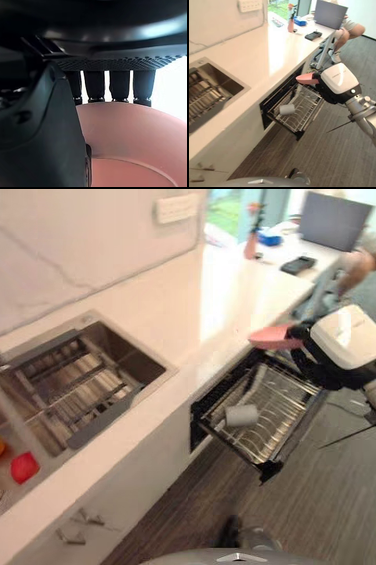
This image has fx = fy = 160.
[request] Given the surface at x=47, y=185 and the surface at x=174, y=181, return the one farther from the camera.
Options: the surface at x=47, y=185 | the surface at x=174, y=181
[reply] the surface at x=174, y=181
[request] What's the camera depth reading for the surface at x=74, y=108?
Options: 1.9 inches | 2.9 inches
[reply] 2.9 inches
[request] What depth does the camera see the surface at x=175, y=133 at?
Options: 2.3 inches | 3.9 inches
[reply] 3.9 inches
[request] is the surface at x=36, y=104 nearer to camera compared to the surface at x=148, y=164
Options: Yes | No
[reply] Yes
[request] Estimate how far the surface at x=148, y=164 lies from the surface at x=74, y=108 in the physical scene.
Options: 1.4 inches | 3.9 inches | 6.6 inches | 2.3 inches
[reply] 2.3 inches
[request] Distance of the surface at x=186, y=141 from the lens?
Options: 3.9 inches | 7.5 inches
[reply] 3.9 inches
[request] how far between the surface at x=186, y=141 and the surface at x=174, y=181
Options: 0.4 inches | 1.0 inches | 0.6 inches
[reply] 1.0 inches
